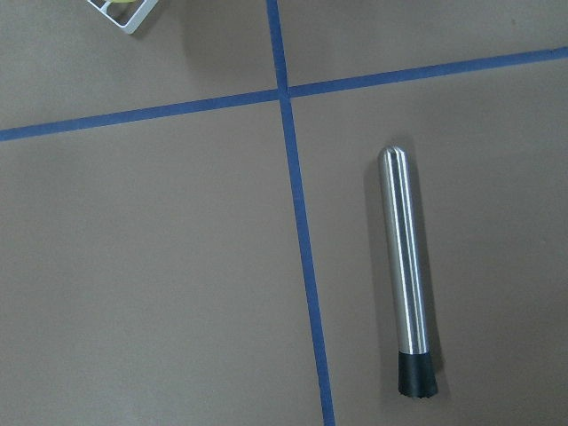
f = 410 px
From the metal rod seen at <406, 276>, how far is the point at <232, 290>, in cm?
15.0
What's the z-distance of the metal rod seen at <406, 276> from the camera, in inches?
13.5
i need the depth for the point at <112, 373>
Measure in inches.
14.7
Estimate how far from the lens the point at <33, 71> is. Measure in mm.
370
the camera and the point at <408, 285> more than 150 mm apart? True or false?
true
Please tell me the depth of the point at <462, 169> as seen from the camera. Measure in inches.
14.1
